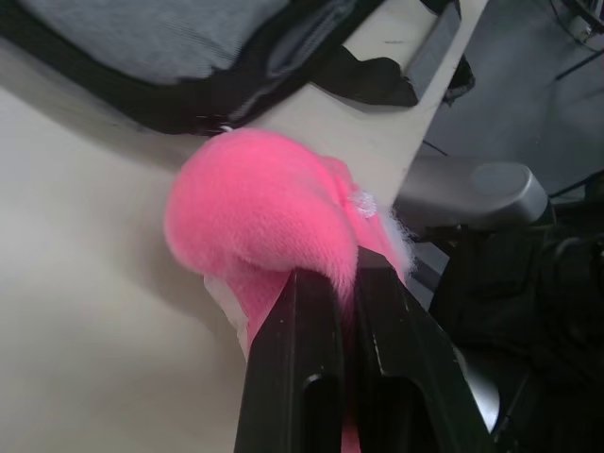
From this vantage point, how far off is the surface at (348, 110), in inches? 8.4 in
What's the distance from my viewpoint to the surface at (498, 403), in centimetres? 30.5 cm
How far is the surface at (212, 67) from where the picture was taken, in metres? 0.151 m
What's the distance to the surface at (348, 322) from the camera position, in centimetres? 7.1 cm
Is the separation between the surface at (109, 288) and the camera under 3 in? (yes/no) no
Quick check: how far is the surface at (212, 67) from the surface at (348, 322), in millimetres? 123 mm
